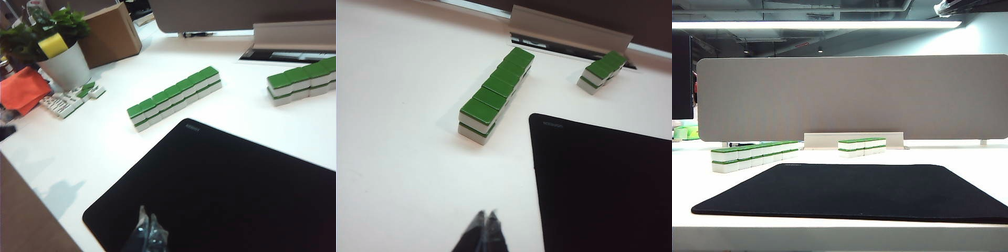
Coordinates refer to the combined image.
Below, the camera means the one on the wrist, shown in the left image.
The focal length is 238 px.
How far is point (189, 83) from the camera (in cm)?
55.4
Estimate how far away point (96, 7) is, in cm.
116.5
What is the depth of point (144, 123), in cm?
54.6
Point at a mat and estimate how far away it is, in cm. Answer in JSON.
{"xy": [226, 189], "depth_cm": 36.4}
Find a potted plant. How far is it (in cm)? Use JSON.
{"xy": [67, 65], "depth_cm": 78.7}
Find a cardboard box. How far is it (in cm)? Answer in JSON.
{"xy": [110, 34], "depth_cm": 88.4}
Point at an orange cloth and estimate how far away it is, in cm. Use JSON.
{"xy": [20, 89], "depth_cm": 81.6}
